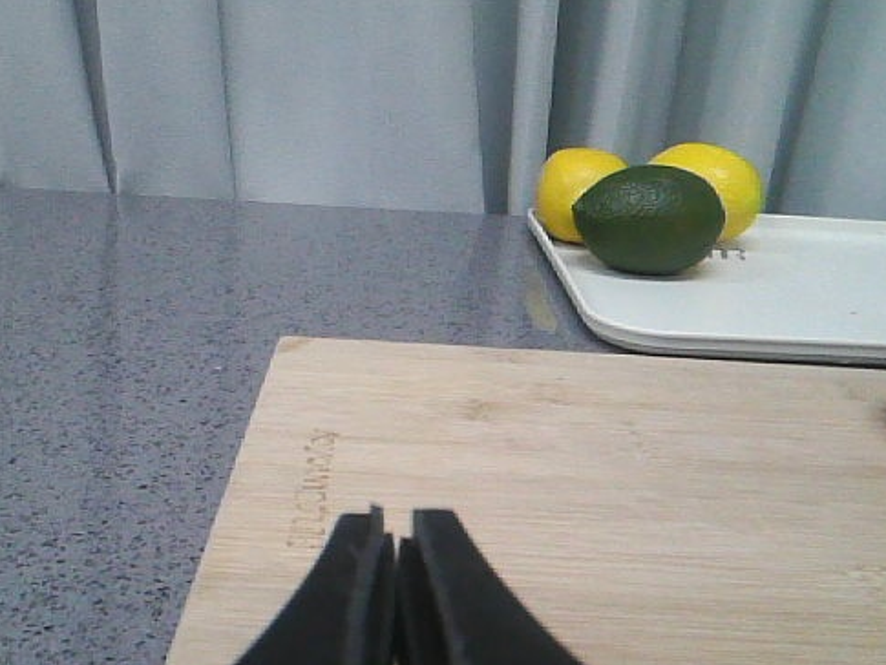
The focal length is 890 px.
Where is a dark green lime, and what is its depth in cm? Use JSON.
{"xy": [647, 218], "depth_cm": 51.2}
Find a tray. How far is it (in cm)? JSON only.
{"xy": [810, 291], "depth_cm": 53.2}
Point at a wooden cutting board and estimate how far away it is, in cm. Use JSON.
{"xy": [737, 534], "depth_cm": 26.3}
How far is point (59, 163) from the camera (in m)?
0.653
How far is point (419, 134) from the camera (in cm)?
65.8
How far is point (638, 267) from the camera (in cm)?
53.1
